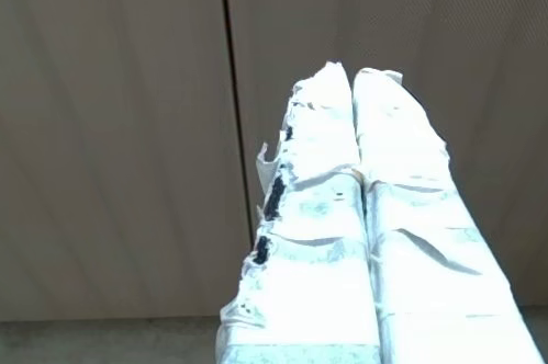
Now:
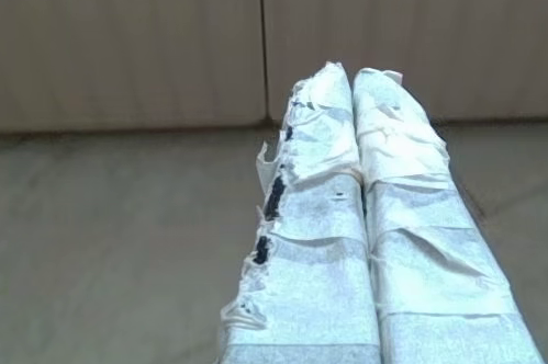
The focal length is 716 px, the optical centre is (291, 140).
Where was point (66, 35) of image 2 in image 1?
[8, 246]
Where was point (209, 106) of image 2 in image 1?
[189, 300]
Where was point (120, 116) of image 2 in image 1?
[82, 308]
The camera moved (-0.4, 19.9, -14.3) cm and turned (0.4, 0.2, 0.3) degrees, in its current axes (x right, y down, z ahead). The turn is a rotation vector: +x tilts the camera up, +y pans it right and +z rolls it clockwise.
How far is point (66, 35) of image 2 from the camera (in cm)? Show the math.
In image 1: (8, 246)
Lens distortion: small
Corrected for the turn = (8, 246) rotated by (-0.4, -0.2, -0.3) degrees = (5, 253)
Shift in y = 253 - 35 = 218 px
Pixels from centre = 253 - 140 = 113 px
Depth = (focal length * move down - pixels from centre * move ahead) / shift = (716 * 19.9 - 113 * (-14.3)) / 218 = (14248.4 - (-1615.9)) / 218 = 15864.3 / 218 = 72.8 cm
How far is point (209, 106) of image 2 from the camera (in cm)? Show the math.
In image 1: (189, 300)
Lens distortion: small
Corrected for the turn = (189, 300) rotated by (-0.4, -0.2, -0.3) degrees = (187, 306)
Shift in y = 306 - 106 = 200 px
Pixels from centre = 306 - 140 = 166 px
Depth = (focal length * move down - pixels from centre * move ahead) / shift = (716 * 19.9 - 166 * (-14.3)) / 200 = (14248.4 - (-2373.8)) / 200 = 16622.2 / 200 = 83.1 cm
